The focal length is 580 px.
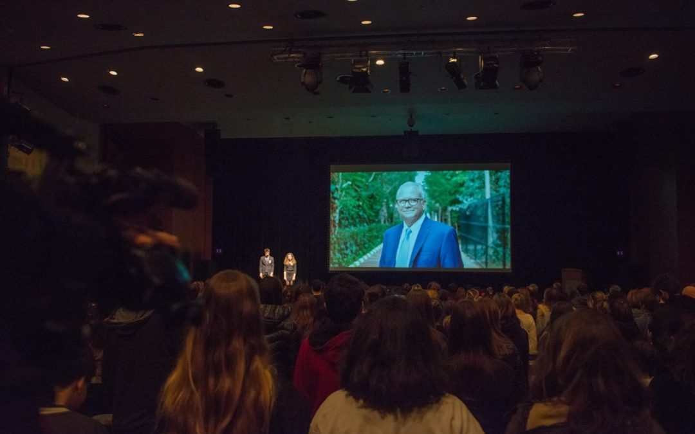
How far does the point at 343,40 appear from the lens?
819 centimetres

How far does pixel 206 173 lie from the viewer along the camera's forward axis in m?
13.2

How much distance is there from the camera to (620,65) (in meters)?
8.94

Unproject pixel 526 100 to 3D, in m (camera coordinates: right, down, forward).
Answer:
(3.25, -2.12, 10.53)

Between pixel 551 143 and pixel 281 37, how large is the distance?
8.54m

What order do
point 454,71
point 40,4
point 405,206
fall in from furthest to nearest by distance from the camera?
point 405,206
point 454,71
point 40,4

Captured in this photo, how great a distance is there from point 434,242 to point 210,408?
487 inches

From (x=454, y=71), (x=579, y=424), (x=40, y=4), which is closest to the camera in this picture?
(x=579, y=424)

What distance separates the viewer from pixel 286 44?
828 centimetres

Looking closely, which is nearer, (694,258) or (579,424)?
(579,424)

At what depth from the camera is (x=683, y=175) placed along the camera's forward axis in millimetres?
11883

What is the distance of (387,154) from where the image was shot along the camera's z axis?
47.8ft

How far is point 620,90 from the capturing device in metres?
9.98

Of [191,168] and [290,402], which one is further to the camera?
[191,168]

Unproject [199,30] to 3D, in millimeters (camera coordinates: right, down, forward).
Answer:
(-1976, -2496, 7746)

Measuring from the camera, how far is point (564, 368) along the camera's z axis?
1607mm

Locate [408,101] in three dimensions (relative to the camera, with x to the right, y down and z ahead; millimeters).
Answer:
(1132, -2157, 10781)

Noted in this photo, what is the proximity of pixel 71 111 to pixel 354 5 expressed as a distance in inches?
283

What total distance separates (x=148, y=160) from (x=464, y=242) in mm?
7717

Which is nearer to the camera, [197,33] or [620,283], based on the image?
[197,33]

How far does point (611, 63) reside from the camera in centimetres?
886

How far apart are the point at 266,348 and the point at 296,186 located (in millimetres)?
13484

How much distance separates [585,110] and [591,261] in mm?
4409
